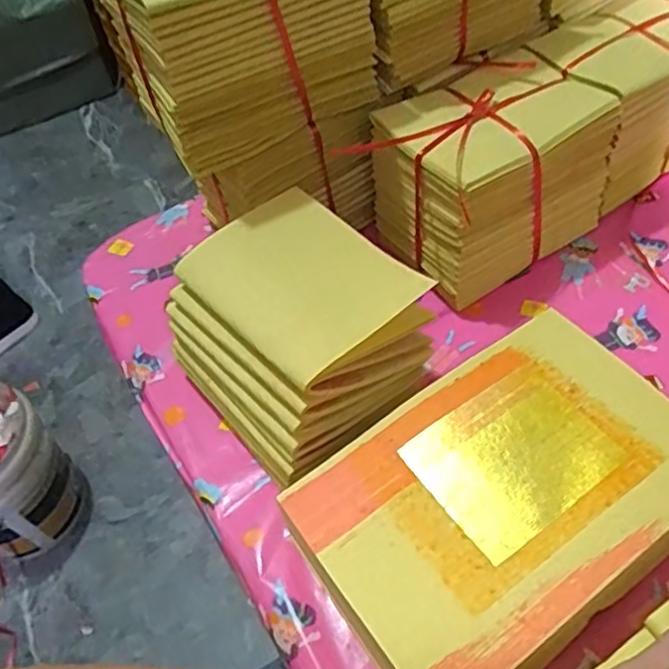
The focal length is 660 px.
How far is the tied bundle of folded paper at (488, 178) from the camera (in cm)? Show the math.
Edge pixels: (376, 227), (619, 118)
Physical span: about 22.8 cm
Span in pixels = sqrt((619 - 376)^2 + (227 - 118)^2) = 266 px
Depth = focal length * physical span / span in pixels = 660 * 22.8 / 266 = 56.6 cm
